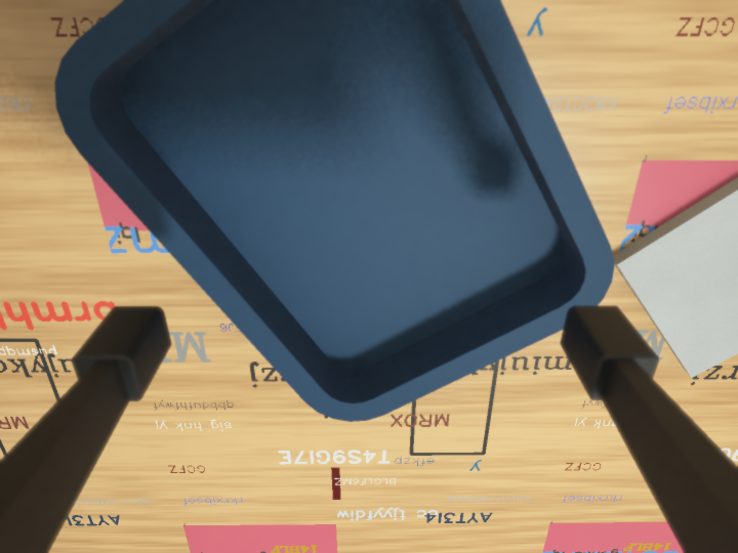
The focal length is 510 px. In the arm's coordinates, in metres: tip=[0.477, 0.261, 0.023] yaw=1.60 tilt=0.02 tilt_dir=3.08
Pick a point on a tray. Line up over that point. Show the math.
Tray: at (344, 181)
Going straight down, the gripper lands at: (365, 233)
Gap right in the picture ≈ -0.007 m
Gap up in the picture ≈ 0.016 m
Picture right, in the arm's axes = (cos(yaw), sin(yaw)) = (cos(1.60), sin(1.60)) = (-0.029, 1.000)
Picture up, in the arm's axes = (-sin(yaw), cos(yaw)) = (-1.000, -0.029)
Move = gap right × picture right + gap up × picture up = -0.007 × (-0.029, 1.000) + 0.016 × (-1.000, -0.029) = (-0.016, -0.007) m
Goal = tip + move = (0.477, 0.261) + (-0.016, -0.007) = (0.461, 0.254) m
Distance to move = √((-0.016)² + (-0.007)²) = 0.017 m
Already lined up (within 0.02 m)? 0.017 < 0.02, so yes
